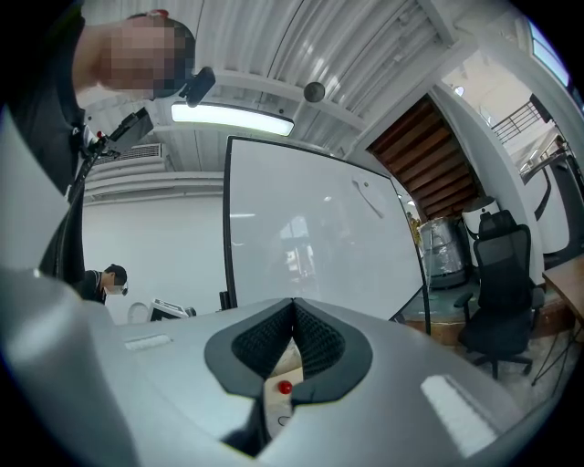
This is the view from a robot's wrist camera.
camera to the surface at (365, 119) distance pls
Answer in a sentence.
It's about 1.42 m away.

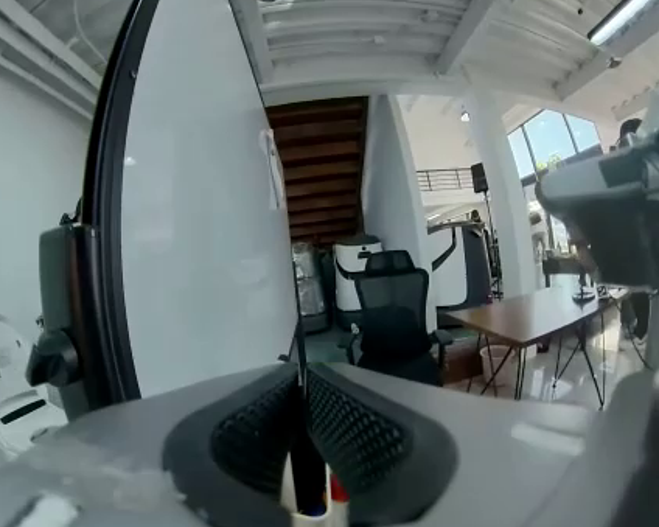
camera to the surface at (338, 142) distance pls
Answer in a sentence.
It's about 2.54 m away.

